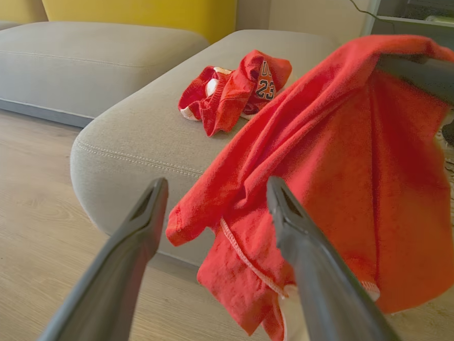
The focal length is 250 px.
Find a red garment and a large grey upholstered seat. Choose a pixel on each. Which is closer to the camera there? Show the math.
Red garment: at (340, 137), depth ≈ 15.1 cm
Large grey upholstered seat: at (139, 144), depth ≈ 44.5 cm
Compare the depths: 15.1 < 44.5
Closer to the camera: red garment
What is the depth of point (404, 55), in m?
0.129
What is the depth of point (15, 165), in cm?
91.8
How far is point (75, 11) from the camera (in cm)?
134.2
